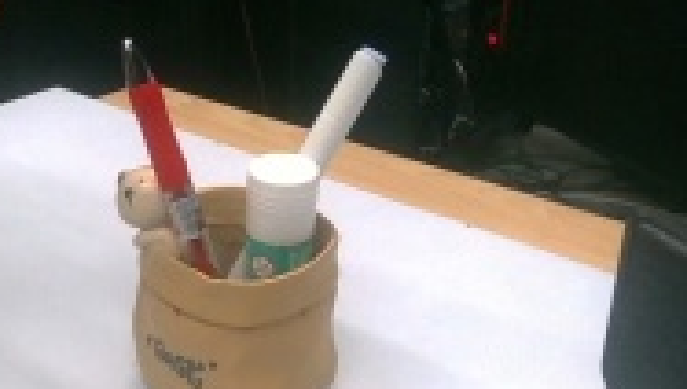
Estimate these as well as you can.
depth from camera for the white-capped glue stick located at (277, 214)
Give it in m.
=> 0.288 m
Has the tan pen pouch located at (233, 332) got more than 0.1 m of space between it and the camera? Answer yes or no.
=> yes
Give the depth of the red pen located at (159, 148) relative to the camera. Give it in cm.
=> 27.4 cm
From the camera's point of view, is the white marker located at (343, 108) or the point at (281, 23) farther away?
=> the point at (281, 23)
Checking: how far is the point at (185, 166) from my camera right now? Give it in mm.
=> 281 mm
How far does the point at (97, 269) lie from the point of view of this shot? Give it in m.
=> 0.418 m
